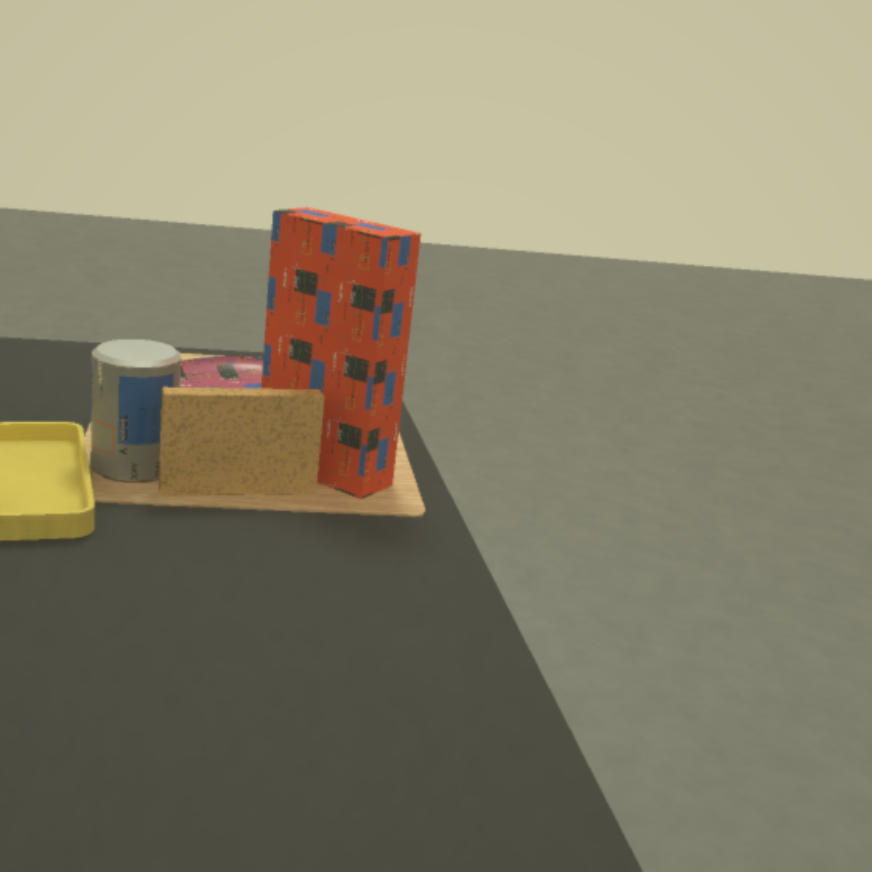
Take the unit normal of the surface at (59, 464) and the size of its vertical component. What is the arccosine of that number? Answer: 0 degrees.
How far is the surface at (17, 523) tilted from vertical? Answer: 1 degree.
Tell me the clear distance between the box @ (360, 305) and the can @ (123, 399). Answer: 7.7cm.
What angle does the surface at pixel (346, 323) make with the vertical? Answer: 0 degrees.
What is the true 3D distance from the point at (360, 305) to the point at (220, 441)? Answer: 16.5cm.
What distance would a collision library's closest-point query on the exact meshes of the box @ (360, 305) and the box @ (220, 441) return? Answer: 0.9cm.
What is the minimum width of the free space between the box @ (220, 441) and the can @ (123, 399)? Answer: 1.1cm.
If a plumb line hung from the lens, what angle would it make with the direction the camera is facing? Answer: 70 degrees.
